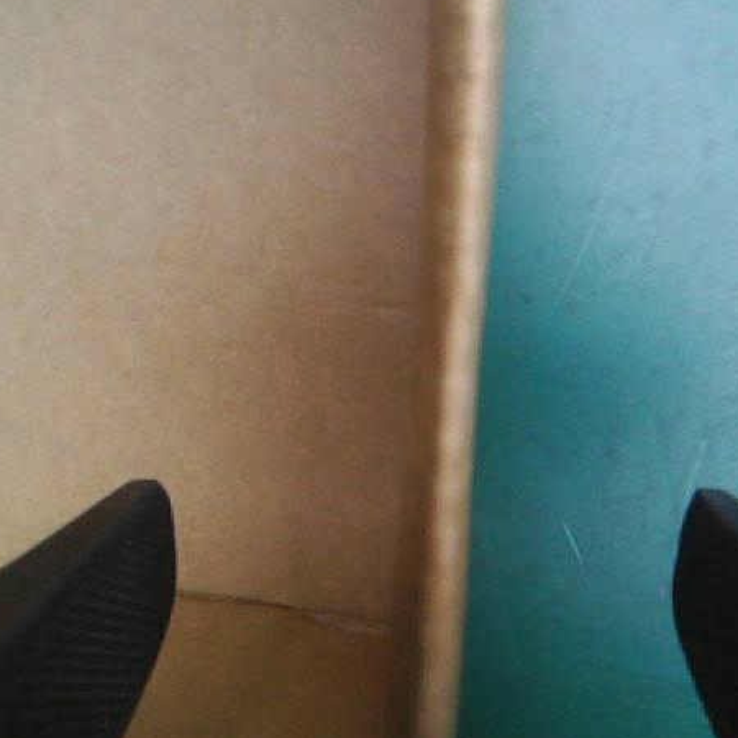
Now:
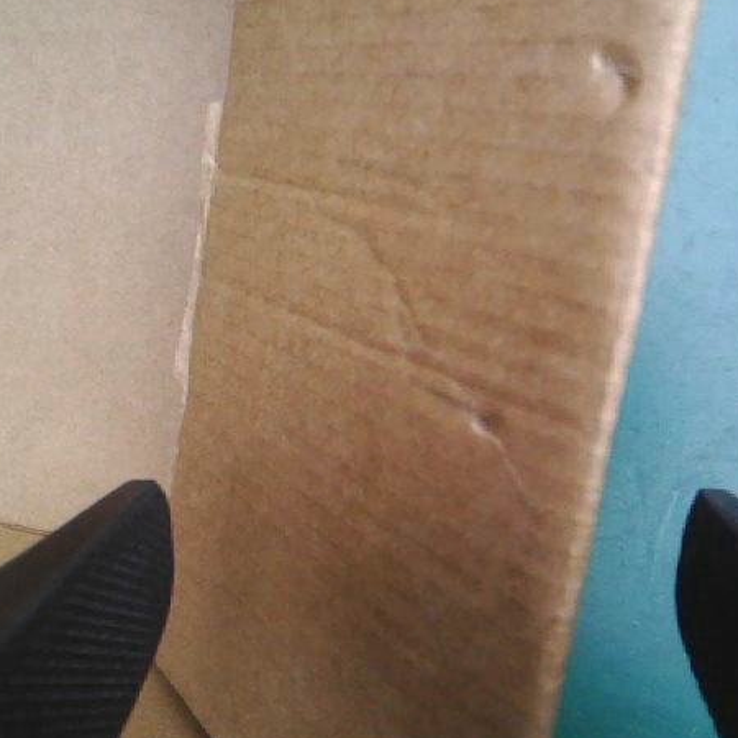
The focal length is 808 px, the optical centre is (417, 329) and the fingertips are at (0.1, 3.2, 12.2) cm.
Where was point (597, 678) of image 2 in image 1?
[622, 653]
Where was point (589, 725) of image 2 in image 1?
[614, 707]
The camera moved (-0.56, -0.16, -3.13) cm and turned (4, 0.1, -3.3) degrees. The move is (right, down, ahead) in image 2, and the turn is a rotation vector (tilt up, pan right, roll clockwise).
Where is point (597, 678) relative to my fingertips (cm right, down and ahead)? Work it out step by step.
Match in image 1: (622, 653)
Lens distortion: small
Without the rotation = (622, 653) rotated by (-4, -0.1, 3.3) degrees = (606, 732)
Shift in y = 732 - 678 = 54 px
Pixels from centre = 732 - 329 = 403 px
Depth = (focal length * move down - pixels from centre * move ahead) / shift = (808 * (-0.16) - 403 * (-3.13)) / 54 = (-129.28 - (-1261.39)) / 54 = 1132.11 / 54 = 21.0 cm
Right of the camera = (x - centre x) * depth / focal length = (597 - 417) * 21.0 / 808 = 4.7 cm
Down from the camera = (y - centre y) * depth / focal length = (678 - 329) * 21.0 / 808 = 9.1 cm
Offset = (right, down, depth) - fingertips = (4.7, 9.1, 21.0) - (0.1, 3.2, 12.2) = (4.6, 5.9, 8.8) cm
Between the fingers? no
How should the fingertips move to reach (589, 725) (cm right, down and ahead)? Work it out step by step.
Match in image 1: (614, 707)
Lens distortion: small
Without the rotation = (614, 707) rotated by (-4, -0.1, 3.3) degrees = (595, 789)
Shift in y = 789 - 725 = 64 px
Pixels from centre = 789 - 329 = 460 px
Depth = (focal length * move down - pixels from centre * move ahead) / shift = (808 * (-0.16) - 460 * (-3.13)) / 64 = (-129.28 - (-1439.8)) / 64 = 1310.52 / 64 = 20.5 cm
Right of the camera: about 4.3 cm
Down from the camera: about 9.9 cm
Offset = (right, down, depth) - fingertips = (4.3, 9.9, 20.5) - (0.1, 3.2, 12.2) = (4.2, 6.7, 8.3) cm
Between the fingers? no
